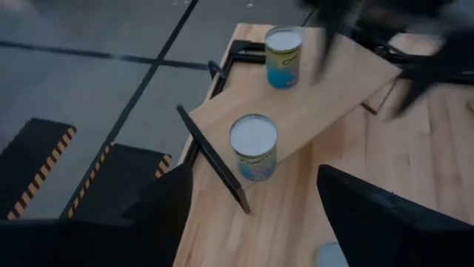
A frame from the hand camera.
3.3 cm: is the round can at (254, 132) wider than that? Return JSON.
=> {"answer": true}
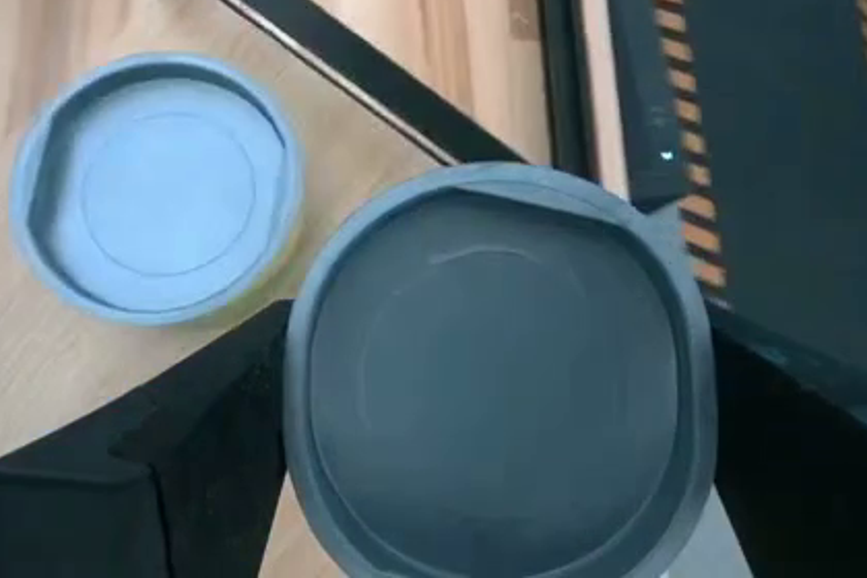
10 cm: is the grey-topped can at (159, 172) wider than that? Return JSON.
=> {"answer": false}
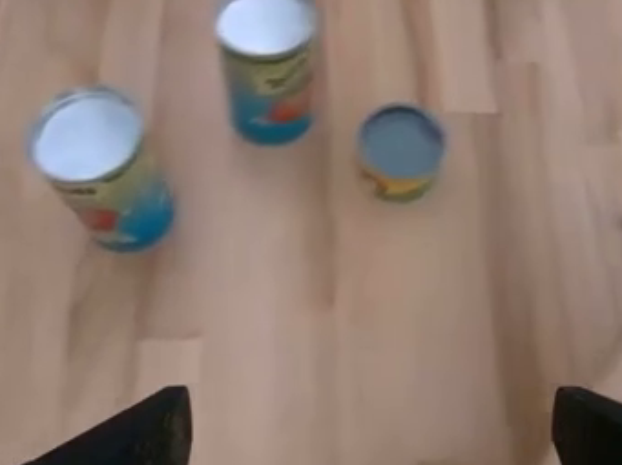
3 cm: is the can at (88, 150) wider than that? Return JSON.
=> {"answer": true}
